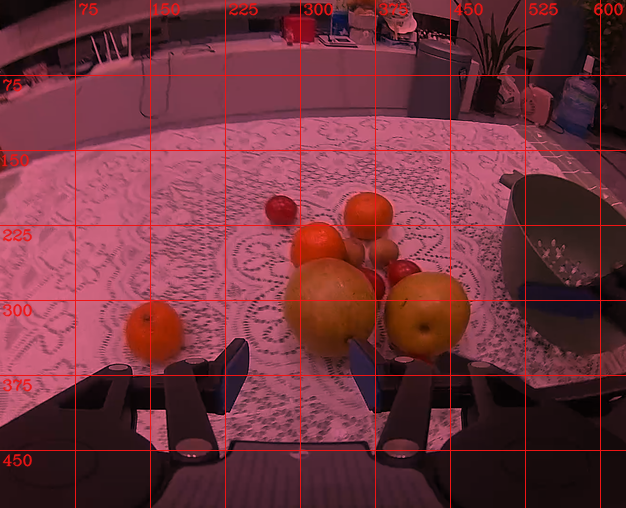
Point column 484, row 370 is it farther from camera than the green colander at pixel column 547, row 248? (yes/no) no
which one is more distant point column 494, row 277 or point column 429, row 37 Point column 429, row 37 is deeper.
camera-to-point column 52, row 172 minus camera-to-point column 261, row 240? That's about 90 mm.
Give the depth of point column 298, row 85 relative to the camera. Roughly 1452 mm from the viewpoint.
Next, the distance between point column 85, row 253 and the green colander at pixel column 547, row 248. Estimated: 508 mm.
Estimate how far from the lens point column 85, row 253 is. 310 mm from the camera.
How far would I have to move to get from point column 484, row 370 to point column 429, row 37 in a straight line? Roughly 1954 mm.
